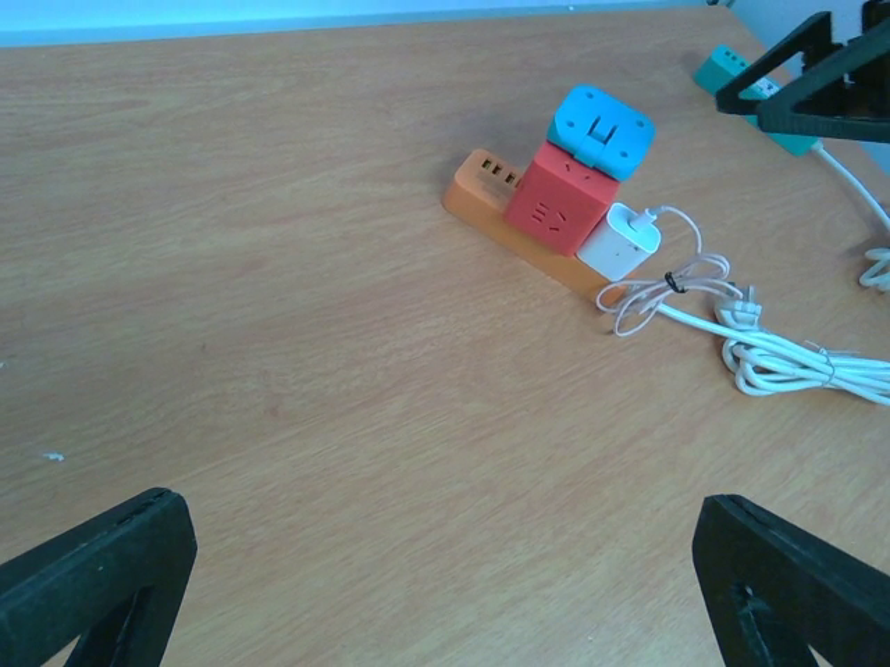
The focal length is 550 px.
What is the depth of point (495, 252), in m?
0.428
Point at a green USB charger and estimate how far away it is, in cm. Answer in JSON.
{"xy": [725, 63], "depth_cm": 62.3}
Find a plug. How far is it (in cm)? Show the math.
Location: (607, 135)
Endpoints: (560, 108), (643, 156)
Size in the image = sqrt((643 - 560)^2 + (156 - 108)^2) = 96 px
Physical size ≈ 6.3 cm
Depth = focal length * physical size / size in the image = 550 * 6.3 / 96 = 36.1 cm
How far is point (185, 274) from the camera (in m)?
0.344
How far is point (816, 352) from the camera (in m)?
0.437
